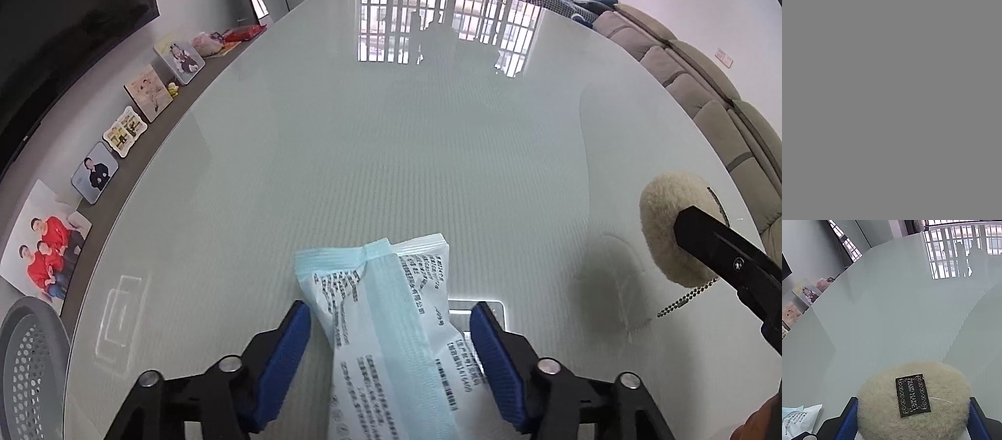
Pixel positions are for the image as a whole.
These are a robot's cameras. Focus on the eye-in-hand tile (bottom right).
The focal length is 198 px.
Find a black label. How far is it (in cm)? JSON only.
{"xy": [912, 395], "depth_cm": 10.4}
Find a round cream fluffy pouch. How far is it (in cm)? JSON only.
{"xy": [911, 416], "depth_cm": 9.8}
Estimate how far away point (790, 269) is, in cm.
115.9
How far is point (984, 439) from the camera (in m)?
0.08
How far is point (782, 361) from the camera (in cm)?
31.1
